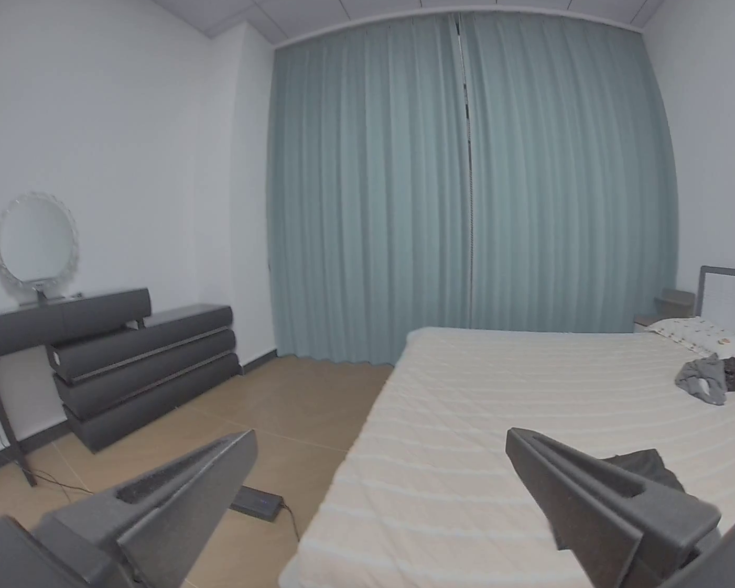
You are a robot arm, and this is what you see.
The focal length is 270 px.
Q: Which is the far one, the spot at pixel (188,242) or the spot at pixel (263,409)? Tell me briefly.
A: Farther: the spot at pixel (188,242)
Q: How far off is the spot at pixel (214,208) from whoever took this picture? (in metres) Tell me briefly.
A: It's roughly 1.84 metres from the lens.
Q: Tell which is farther away: the spot at pixel (177,238) or the spot at pixel (295,211). Tell me briefly.
A: The spot at pixel (295,211).
Q: Does the spot at pixel (422,147) sit beyond the 4 metres mark from the camera?
A: No
Q: What depth does the camera see the spot at pixel (458,522) at? (in metres) Tell me briefly.
A: Estimated at 0.35 metres.
Q: What's the distance between the spot at pixel (214,208) and the spot at pixel (422,147)? (in metres) Tell me briefly.
A: Straight line: 1.58 metres.
Q: For the log: distance between the spot at pixel (295,211) and the spot at pixel (458,522)? (in metres) Tell me briefly.
A: Estimated: 2.22 metres.
Q: Please determine how far apart the spot at pixel (188,242) and the spot at pixel (263,409) are. (in metres) Tell me briefly.
A: It comes to 1.37 metres.
